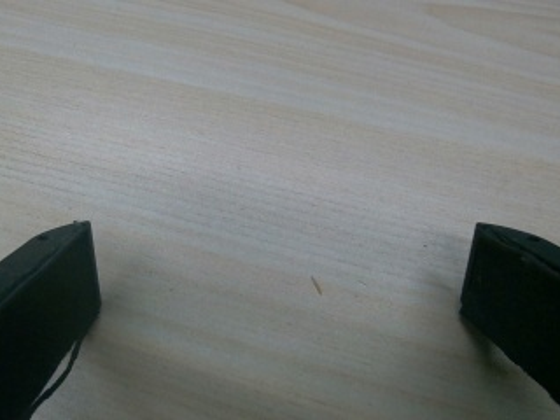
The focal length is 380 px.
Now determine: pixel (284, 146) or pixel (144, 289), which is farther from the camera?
pixel (284, 146)

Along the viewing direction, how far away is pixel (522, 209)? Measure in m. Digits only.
0.118

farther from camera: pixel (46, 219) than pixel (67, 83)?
No.

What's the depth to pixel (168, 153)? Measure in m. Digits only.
0.116

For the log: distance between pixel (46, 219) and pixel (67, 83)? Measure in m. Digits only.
0.053

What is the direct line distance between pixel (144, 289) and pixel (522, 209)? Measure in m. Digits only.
0.110

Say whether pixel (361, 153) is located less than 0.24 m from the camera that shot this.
Yes.

